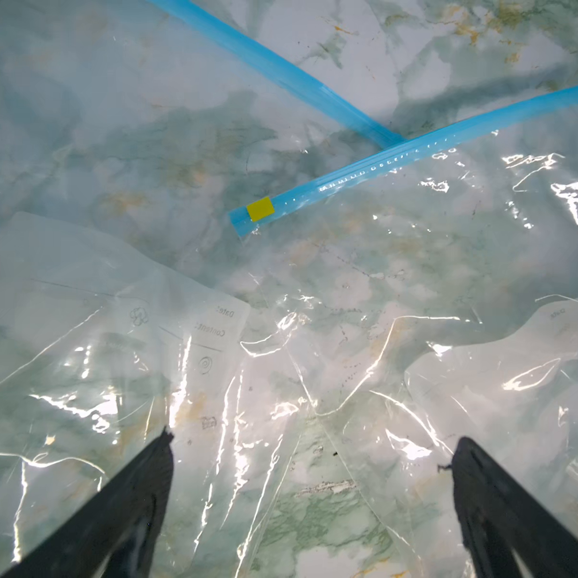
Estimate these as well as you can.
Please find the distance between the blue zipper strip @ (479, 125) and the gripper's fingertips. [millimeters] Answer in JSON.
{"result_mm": 239}
